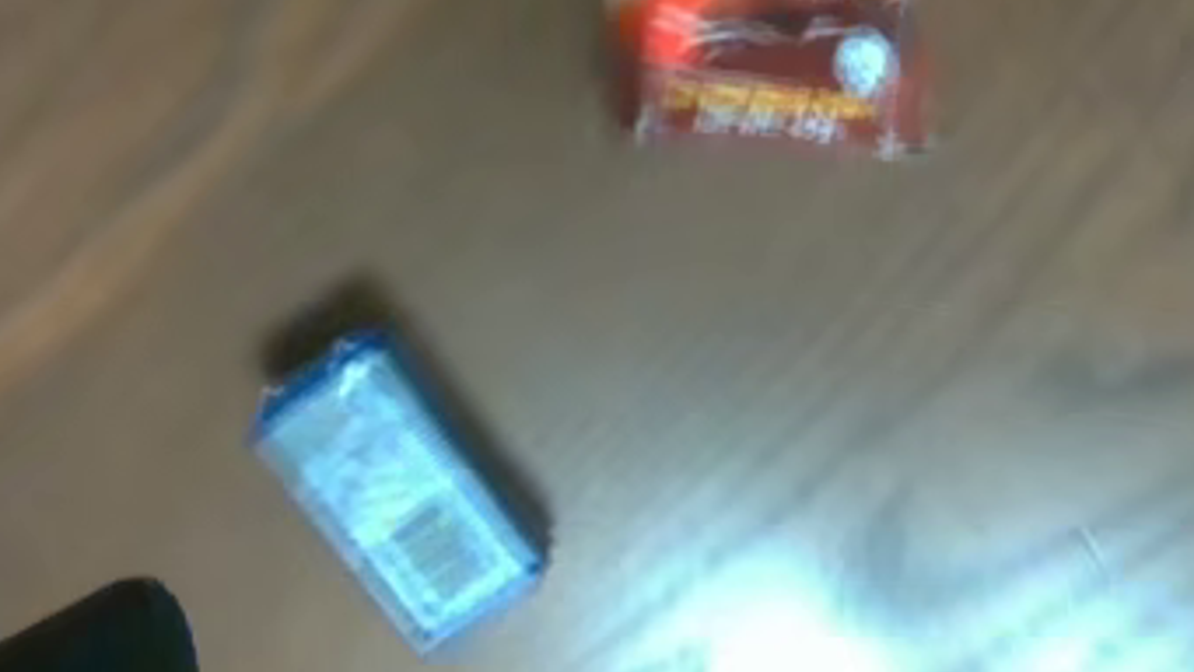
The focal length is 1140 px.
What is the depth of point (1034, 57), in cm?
29.2
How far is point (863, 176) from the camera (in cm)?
29.6
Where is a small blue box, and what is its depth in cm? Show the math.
Location: (386, 484)
Edges: (304, 367), (485, 617)
Apparent size = √((485 - 304)² + (617 - 367)²) = 309 px
Physical size ≈ 7.8 cm
Distance = focal length · physical size / apparent size = 1140 · 7.8 / 309 = 28.8 cm
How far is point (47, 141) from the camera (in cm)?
29.2
